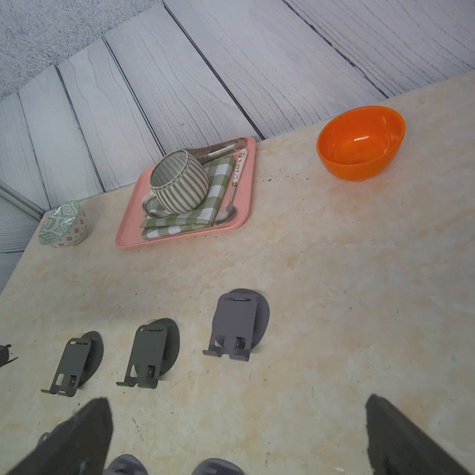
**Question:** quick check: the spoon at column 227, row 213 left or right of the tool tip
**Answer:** Left

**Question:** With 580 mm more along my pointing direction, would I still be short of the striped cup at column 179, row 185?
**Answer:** No

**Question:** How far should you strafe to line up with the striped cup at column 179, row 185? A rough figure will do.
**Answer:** Left by 103 mm

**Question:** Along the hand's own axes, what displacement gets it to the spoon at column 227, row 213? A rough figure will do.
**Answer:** Left by 24 mm, down by 62 mm, forward by 375 mm

